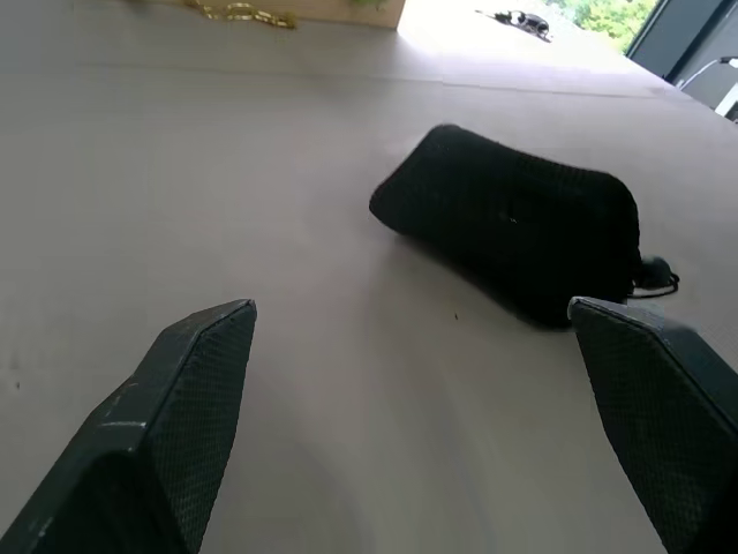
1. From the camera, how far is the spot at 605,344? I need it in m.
I'd estimate 0.087 m.
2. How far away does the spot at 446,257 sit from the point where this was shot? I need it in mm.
About 227 mm from the camera.
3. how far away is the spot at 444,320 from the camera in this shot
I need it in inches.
That's 7.7 in.
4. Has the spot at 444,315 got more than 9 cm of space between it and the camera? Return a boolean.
True
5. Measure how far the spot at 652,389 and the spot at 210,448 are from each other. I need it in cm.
Roughly 7.2 cm in a straight line.
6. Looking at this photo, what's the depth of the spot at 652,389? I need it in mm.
About 72 mm from the camera.
